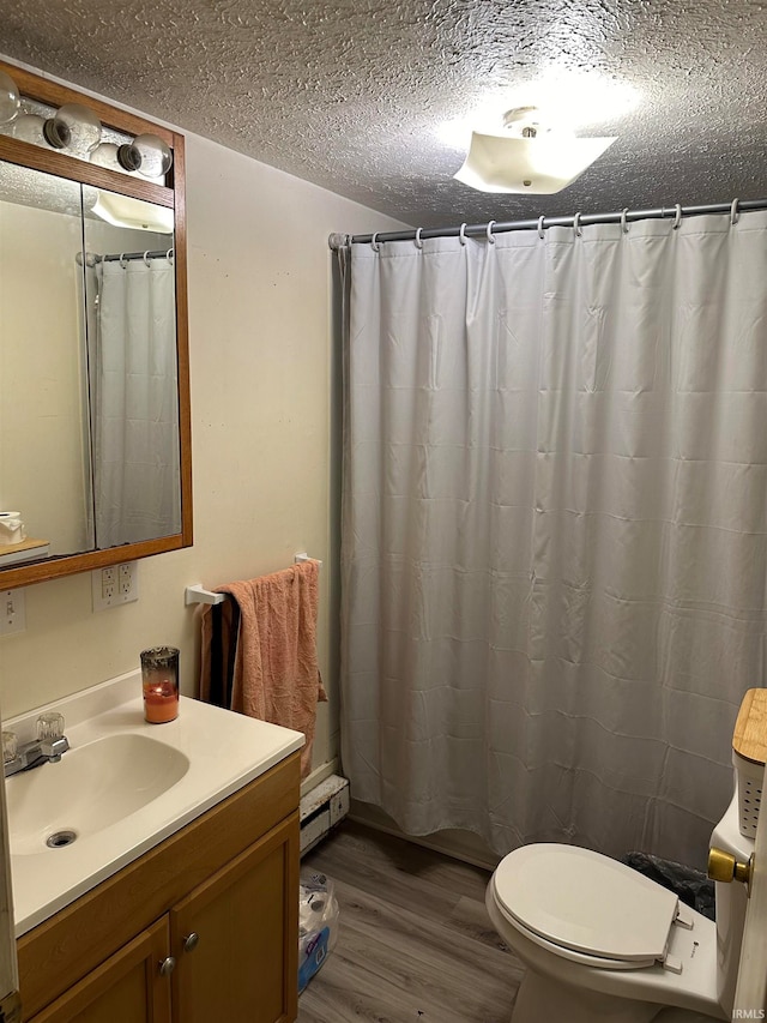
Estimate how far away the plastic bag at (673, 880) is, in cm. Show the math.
Edges: (624, 857), (715, 917)
Real size: about 30.4 cm
Size in the image = sqrt((715 - 624)^2 + (917 - 857)^2) = 109 px
Focal length: about 730 px
Distance = focal length * real size / size in the image = 730 * 30.4 / 109 = 203.6 cm
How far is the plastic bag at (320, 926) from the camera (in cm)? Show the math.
Edges: (304, 875), (302, 993)
Real size: about 34.4 cm
Size in the image = sqrt((304 - 302)^2 + (993 - 875)^2) = 118 px
Distance = focal length * real size / size in the image = 730 * 34.4 / 118 = 212.8 cm
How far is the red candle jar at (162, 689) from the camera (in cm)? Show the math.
Edges: (159, 646), (159, 724)
Real size: about 18.6 cm
Size in the image = 724 - 646 = 78 px
Distance = focal length * real size / size in the image = 730 * 18.6 / 78 = 174.1 cm
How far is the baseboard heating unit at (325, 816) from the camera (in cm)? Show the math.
Edges: (340, 776), (301, 857)
Real size: about 31.2 cm
Size in the image = sqrt((340 - 301)^2 + (857 - 776)^2) = 90 px
Distance = focal length * real size / size in the image = 730 * 31.2 / 90 = 253.1 cm
